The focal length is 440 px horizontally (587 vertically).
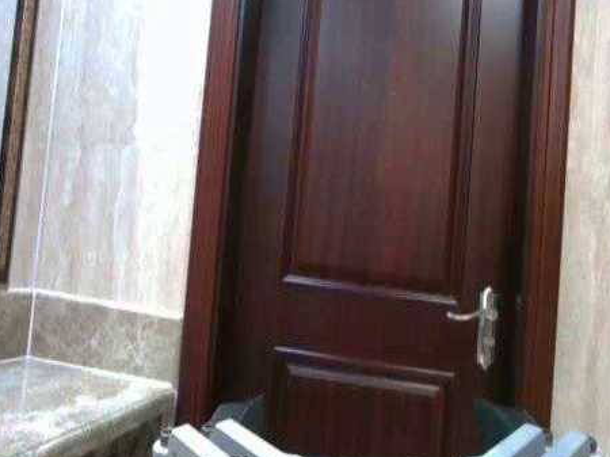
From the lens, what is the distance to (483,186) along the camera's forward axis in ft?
3.466

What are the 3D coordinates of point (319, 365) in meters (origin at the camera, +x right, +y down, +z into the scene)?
(0.038, 0.254, 1.079)

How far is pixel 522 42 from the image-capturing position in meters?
1.070

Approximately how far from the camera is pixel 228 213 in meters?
1.063

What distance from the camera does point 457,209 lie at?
1.062 meters

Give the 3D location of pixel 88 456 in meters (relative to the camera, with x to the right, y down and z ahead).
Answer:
(-0.365, 0.291, 0.768)

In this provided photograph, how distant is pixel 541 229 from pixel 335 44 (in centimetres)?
61.5

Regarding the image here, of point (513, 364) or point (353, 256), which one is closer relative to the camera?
point (513, 364)

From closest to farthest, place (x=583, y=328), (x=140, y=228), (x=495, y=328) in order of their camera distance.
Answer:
(x=583, y=328)
(x=495, y=328)
(x=140, y=228)

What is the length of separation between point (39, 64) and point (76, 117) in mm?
121

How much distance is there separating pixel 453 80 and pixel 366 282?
0.442 m

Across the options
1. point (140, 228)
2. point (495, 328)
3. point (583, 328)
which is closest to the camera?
point (583, 328)

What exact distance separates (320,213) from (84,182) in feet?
1.874

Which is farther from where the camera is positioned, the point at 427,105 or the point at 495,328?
the point at 427,105

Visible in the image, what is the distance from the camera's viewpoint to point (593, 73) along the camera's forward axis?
0.952 metres

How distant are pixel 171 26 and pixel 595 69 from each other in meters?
1.003

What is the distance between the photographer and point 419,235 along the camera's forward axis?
42.19 inches

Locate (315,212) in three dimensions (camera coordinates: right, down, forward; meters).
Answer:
(0.030, -0.030, 1.120)

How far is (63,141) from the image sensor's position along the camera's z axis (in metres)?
1.140

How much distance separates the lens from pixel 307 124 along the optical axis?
45.21 inches

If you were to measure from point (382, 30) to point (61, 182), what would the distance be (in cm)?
84.3

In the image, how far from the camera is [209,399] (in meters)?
1.015
